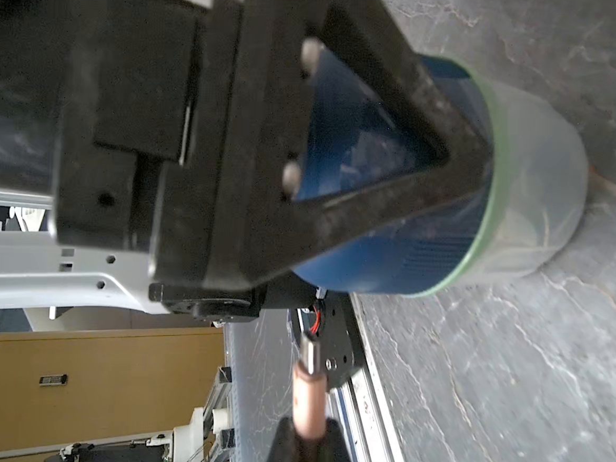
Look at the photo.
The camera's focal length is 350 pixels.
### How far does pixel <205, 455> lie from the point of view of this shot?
80.6 centimeters.

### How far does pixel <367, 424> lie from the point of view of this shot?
27.2 centimeters.

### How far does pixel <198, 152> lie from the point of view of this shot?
6.7 centimeters.

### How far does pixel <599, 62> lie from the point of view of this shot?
13.7 centimeters.

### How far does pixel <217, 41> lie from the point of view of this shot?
6.6 centimeters.

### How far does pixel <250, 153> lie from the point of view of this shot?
7.0 centimeters.

